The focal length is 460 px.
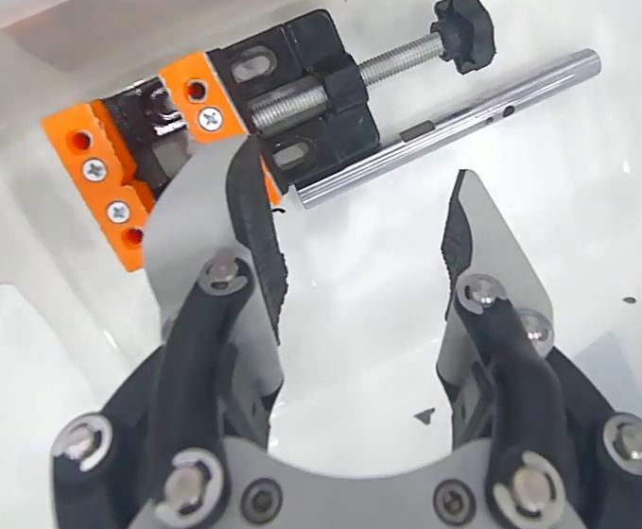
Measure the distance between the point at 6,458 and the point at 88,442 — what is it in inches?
8.36

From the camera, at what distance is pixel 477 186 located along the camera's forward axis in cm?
11.3

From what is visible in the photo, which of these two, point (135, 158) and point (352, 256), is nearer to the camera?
point (135, 158)

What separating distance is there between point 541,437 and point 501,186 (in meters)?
0.169

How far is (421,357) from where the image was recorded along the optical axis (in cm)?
24.5

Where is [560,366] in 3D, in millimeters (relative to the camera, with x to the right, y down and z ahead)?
(43, 19, 83)

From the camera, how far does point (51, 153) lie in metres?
0.188

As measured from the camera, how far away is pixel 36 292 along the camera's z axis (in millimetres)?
209

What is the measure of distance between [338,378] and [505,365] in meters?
0.174

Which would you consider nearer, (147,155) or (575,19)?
(147,155)

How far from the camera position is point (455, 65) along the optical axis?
0.175 metres

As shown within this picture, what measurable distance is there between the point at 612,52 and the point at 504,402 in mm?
208

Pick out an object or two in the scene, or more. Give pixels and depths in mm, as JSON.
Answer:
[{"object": "thin metal rod", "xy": [454, 118], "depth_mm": 190}]

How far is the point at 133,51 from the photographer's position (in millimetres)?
166

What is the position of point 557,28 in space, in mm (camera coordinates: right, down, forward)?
(111, -110, 189)

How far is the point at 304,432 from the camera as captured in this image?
252 mm

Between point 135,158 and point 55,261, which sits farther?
point 55,261

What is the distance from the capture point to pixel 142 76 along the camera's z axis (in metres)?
0.178
